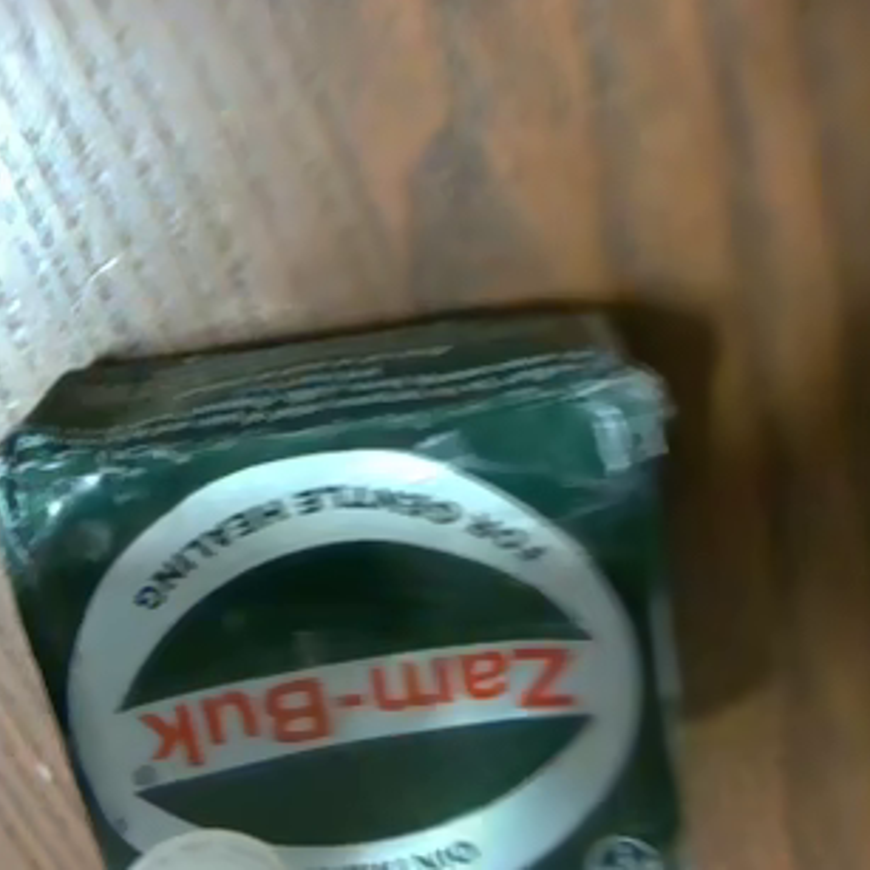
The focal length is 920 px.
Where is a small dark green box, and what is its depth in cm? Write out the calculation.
Position in the image: (352, 590)
Edge pixels: (22, 609), (668, 587)
Span in pixels = sqrt((668 - 22)**2 + (609 - 587)**2) = 646 px
Actual span ~ 6.3 cm
Depth = focal length * actual span / span in pixels = 920 * 6.3 / 646 = 9.0 cm
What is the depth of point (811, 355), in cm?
11.2
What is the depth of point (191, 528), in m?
0.09
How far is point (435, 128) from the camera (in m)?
0.10
